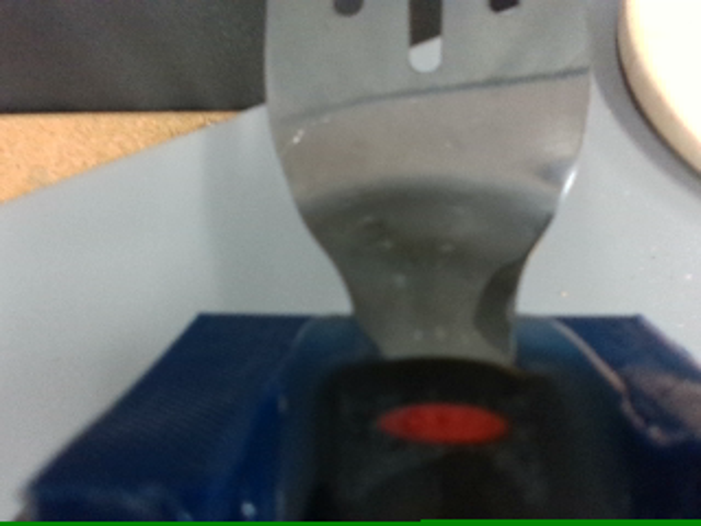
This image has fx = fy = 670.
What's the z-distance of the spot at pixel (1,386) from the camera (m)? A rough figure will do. 0.15
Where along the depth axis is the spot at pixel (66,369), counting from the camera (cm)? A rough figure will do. 15
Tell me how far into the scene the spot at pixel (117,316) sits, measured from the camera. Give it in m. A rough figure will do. 0.16
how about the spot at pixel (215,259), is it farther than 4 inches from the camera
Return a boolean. true
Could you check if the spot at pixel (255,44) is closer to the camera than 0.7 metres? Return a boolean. true
